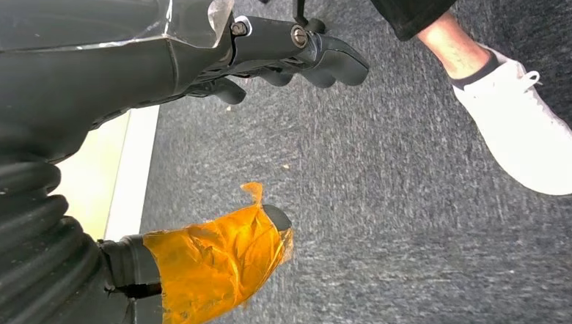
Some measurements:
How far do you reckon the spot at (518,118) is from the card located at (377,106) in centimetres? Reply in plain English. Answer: I can't see the card here.
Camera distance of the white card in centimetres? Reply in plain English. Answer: I'd need a view that shows the white card, and this one doesn't.
